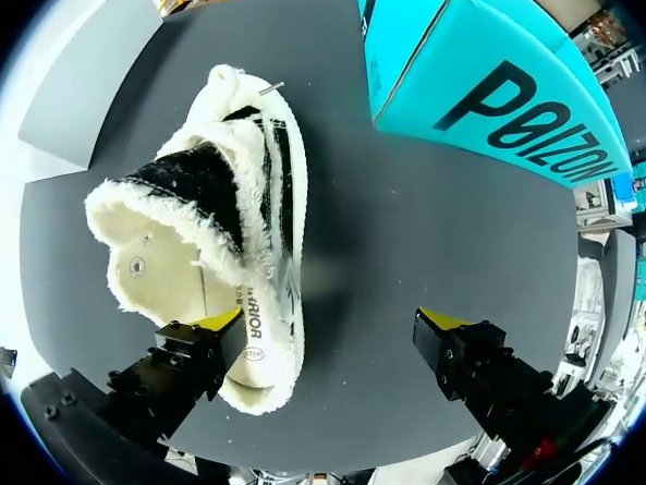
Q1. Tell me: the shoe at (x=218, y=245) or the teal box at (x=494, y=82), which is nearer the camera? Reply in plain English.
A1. Between the shoe at (x=218, y=245) and the teal box at (x=494, y=82), the one closer to the camera is the shoe.

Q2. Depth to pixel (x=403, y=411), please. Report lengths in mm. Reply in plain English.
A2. Pixel (x=403, y=411) appears at a camera distance of 185 mm.

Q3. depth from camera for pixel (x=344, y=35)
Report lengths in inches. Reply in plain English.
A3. Pixel (x=344, y=35) has a depth from the camera of 7.6 in.

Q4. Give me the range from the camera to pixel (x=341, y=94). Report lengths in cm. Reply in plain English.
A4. The estimated depth of pixel (x=341, y=94) from the camera is 19.1 cm.

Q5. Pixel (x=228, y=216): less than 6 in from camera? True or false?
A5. True.

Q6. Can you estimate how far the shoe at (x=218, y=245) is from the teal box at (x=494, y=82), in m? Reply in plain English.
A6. The vector from the teal box at (x=494, y=82) to the shoe at (x=218, y=245) has a length of 0.178 m.

